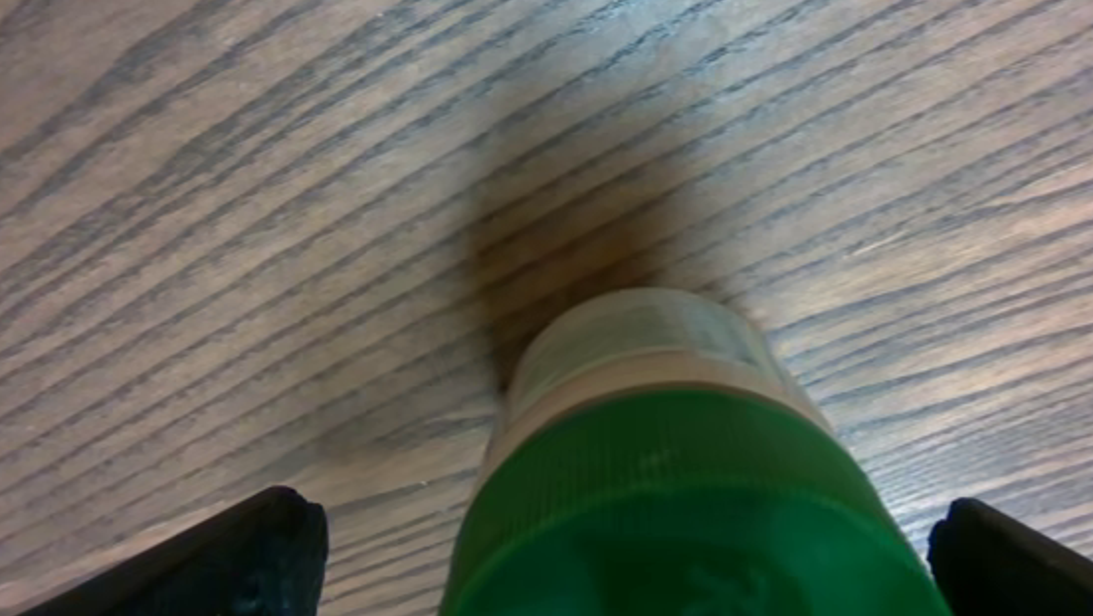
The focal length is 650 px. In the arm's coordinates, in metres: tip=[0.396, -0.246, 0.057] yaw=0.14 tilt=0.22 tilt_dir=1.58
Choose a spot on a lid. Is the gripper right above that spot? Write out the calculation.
Lid: at (680, 517)
Spot straight below the gripper: (611, 381)
Offset right in the picture ≈ 0.006 m
Offset up in the picture ≈ 0.016 m (measured parallel to the ground, though from here the point appears below the landing spot)
Picture right, in the arm's axes = (cos(yaw), sin(yaw)) = (cos(0.14), sin(0.14)) = (0.990, 0.140)
Picture up, in the arm's axes = (-sin(yaw), cos(yaw)) = (-0.140, 0.990)
Move = offset right × picture right + offset up × picture up = 0.006 × (0.990, 0.140) + 0.016 × (-0.140, 0.990) = (0.004, 0.017) m
New position = tip + move = (0.396, -0.246) + (0.004, 0.017) = (0.400, -0.229) m
Length of the move = √(0.004² + 0.017²) = 0.017 m
Lined up (within 0.02 m)? 0.017 < 0.02, so yes
